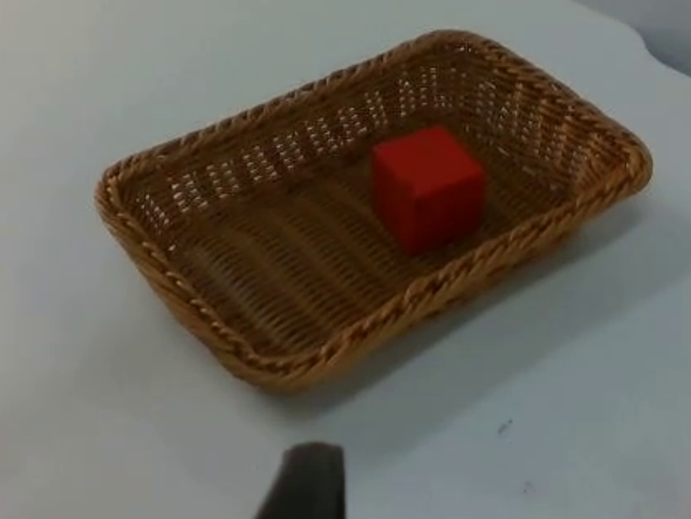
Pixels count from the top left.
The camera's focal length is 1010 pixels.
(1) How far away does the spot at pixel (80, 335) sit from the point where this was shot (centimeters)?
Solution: Around 57.5 centimeters
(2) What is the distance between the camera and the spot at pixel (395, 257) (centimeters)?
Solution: Around 60.4 centimeters
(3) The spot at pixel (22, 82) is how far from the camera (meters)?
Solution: Around 0.753 meters
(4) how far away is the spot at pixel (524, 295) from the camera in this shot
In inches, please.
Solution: Around 23.6 inches
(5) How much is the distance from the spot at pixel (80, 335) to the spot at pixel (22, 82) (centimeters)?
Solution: Around 26.6 centimeters
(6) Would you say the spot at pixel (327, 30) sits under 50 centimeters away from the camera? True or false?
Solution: False
